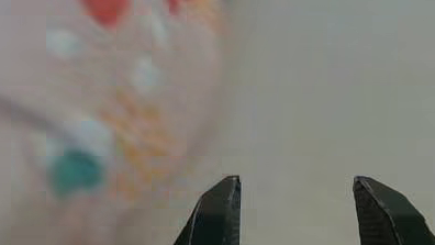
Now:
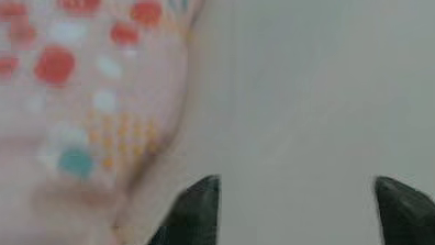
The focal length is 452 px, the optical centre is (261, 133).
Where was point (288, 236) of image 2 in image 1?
out of view
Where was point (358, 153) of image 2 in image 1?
out of view
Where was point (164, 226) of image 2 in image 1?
on the gripper
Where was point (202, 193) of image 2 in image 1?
on the gripper
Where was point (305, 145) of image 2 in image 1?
out of view
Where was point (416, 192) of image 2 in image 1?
on the gripper
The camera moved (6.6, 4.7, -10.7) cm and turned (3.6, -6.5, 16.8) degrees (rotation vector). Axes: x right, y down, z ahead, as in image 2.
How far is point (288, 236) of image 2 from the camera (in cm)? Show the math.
Same point in image 1: out of view, so can't triangulate
Depth by eye ≈ 26.7 cm
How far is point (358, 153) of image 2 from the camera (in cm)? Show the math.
Same point in image 1: out of view, so can't triangulate
Depth by eye ≈ 29.6 cm
